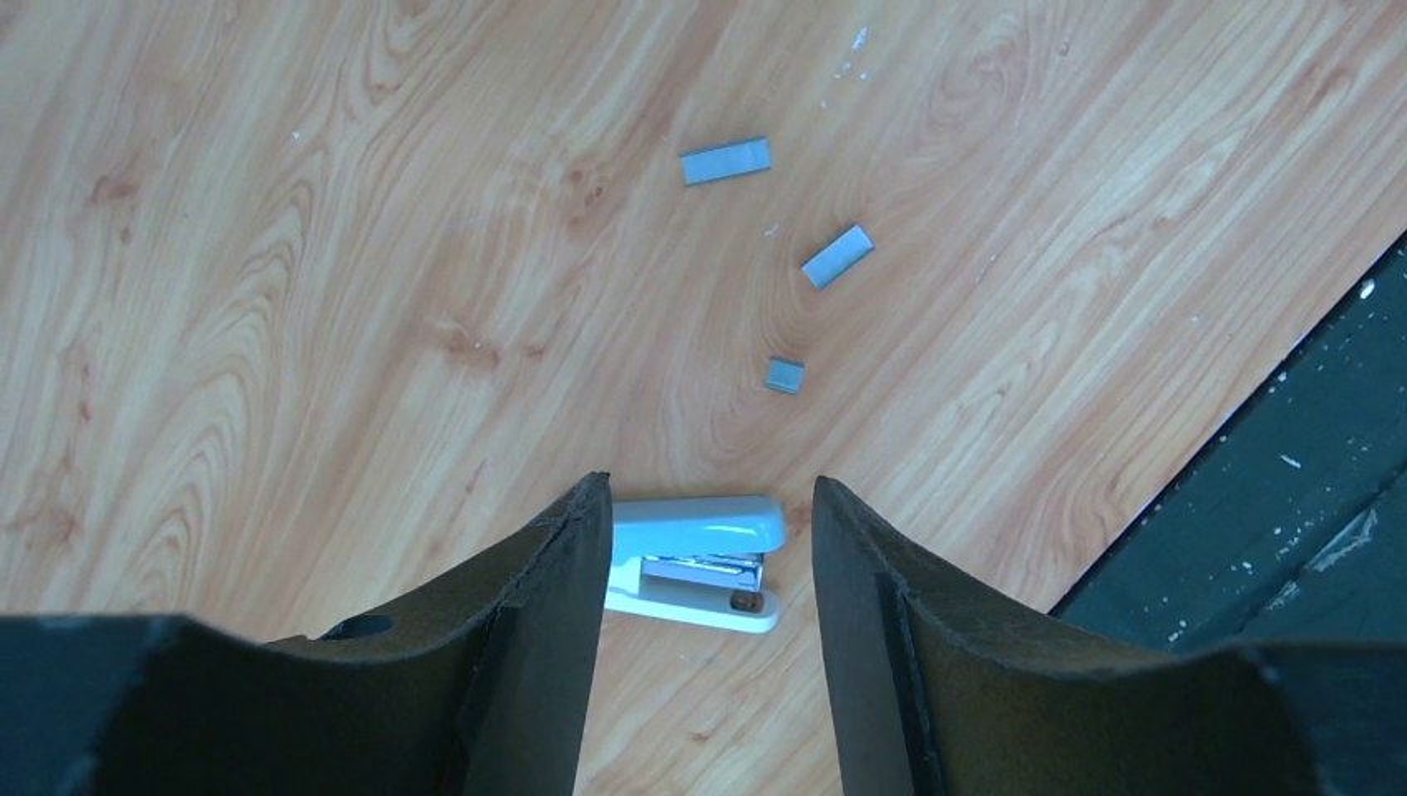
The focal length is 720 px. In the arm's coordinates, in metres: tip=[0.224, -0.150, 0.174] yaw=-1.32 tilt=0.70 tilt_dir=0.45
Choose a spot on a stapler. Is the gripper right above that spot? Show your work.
Stapler: pixel (696, 543)
Spot straight below the gripper: (772, 367)
Error right in the image ~ -0.028 m
Error up in the image ~ -0.072 m
Image right, in the arm's axes = (cos(yaw), sin(yaw)) = (cos(-1.32), sin(-1.32)) = (0.248, -0.969)
Image up, in the arm's axes = (-sin(yaw), cos(yaw)) = (0.969, 0.248)
Move = error right * image right + error up * image up = -0.028 * (0.248, -0.969) + (-0.072) * (0.969, 0.248) = (-0.077, 0.009) m
New position = tip + move = (0.224, -0.150) + (-0.077, 0.009) = (0.147, -0.141) m
Distance to move = sqrt((-0.077)**2 + 0.009**2) = 0.078 m
Lined up (within 0.02 m)? 0.078 >= 0.02, so no
